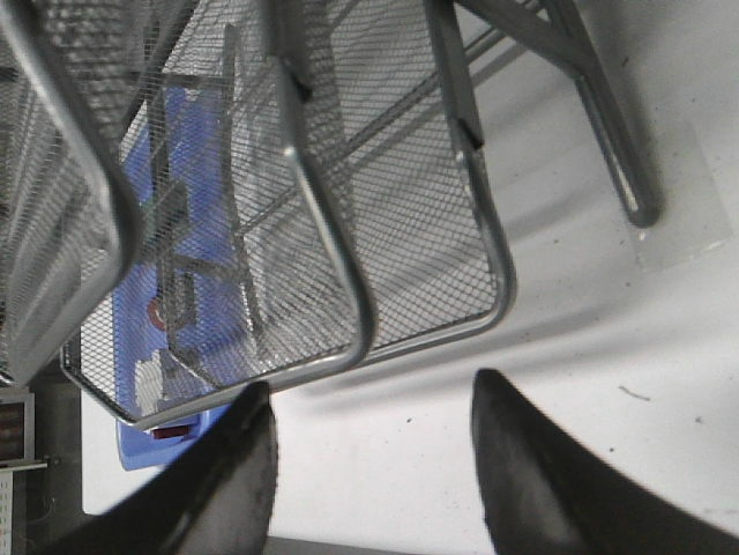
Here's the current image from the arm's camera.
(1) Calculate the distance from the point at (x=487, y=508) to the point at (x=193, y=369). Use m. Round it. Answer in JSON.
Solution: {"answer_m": 0.21}
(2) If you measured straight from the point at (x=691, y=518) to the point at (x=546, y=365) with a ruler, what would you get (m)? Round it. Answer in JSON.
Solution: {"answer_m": 0.17}
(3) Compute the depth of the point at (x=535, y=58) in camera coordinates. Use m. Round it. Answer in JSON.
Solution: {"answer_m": 0.24}
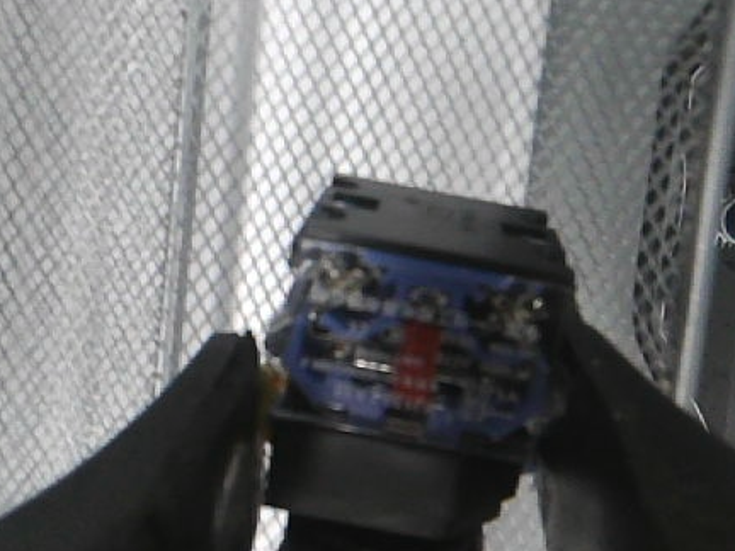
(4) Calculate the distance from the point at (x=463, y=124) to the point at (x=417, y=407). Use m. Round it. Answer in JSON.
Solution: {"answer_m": 0.16}
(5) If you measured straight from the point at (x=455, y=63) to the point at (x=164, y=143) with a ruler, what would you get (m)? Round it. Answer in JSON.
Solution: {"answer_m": 0.09}
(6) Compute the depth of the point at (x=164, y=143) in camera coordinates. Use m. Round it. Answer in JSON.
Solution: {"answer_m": 0.26}
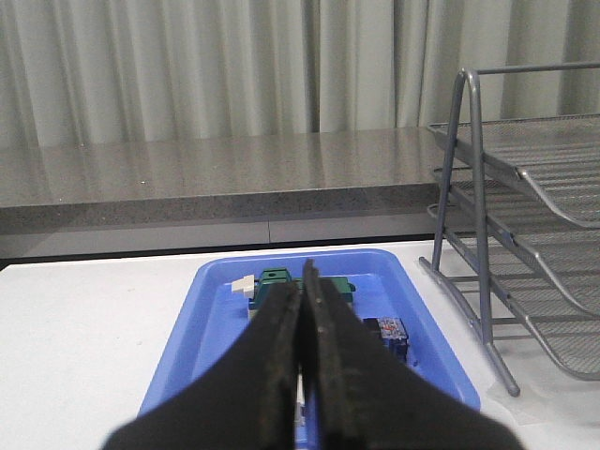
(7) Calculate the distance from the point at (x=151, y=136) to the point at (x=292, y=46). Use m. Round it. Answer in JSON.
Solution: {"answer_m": 0.46}
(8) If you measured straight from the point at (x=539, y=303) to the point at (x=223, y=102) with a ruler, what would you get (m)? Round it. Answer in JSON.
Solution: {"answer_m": 1.01}
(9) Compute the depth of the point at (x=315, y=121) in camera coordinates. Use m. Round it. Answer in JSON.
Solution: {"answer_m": 1.33}
